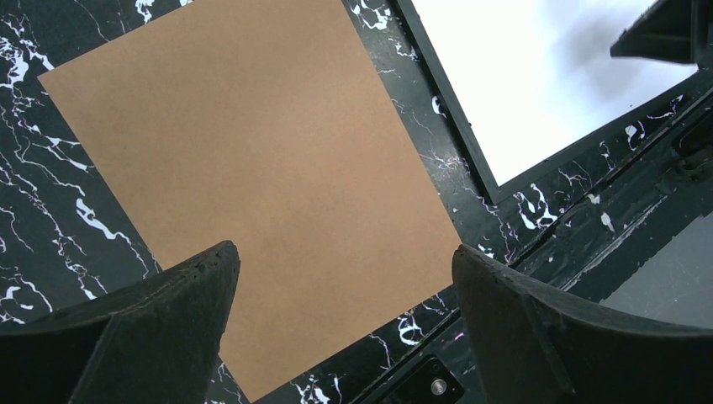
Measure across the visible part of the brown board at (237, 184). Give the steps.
Physical size ≈ 30.3 cm
Edge pixels: (145, 240), (388, 95)
Size in pixels = √((388 - 145)² + (240 - 95)²) = 283 px
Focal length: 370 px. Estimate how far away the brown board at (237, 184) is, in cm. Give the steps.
Distance = focal length × physical size / size in pixels = 370 × 30.3 / 283 = 39.6 cm
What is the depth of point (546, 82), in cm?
42.7
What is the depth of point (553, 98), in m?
0.430
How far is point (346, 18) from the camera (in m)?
0.387
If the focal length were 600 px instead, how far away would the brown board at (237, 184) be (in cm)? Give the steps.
Distance = focal length × physical size / size in pixels = 600 × 30.3 / 283 = 64.2 cm
